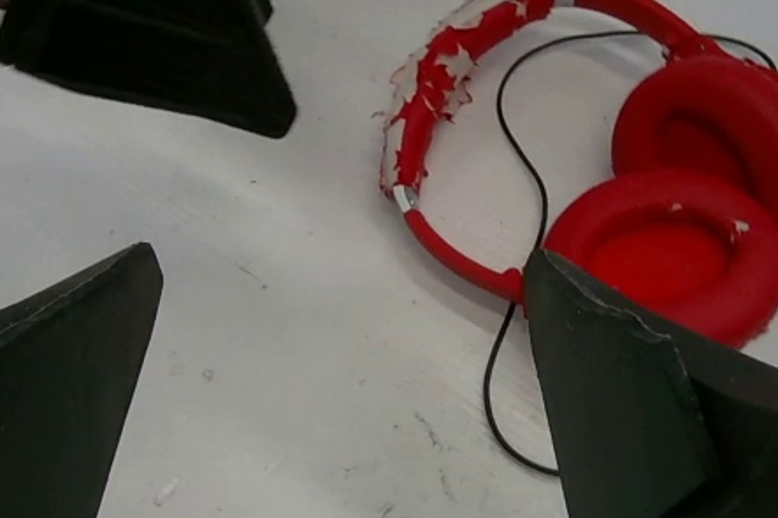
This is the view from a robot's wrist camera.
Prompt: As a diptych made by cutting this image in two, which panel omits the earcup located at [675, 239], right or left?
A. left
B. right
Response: A. left

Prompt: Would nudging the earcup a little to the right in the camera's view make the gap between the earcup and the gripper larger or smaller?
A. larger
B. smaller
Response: A. larger

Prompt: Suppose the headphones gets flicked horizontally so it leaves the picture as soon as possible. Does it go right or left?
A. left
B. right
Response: B. right

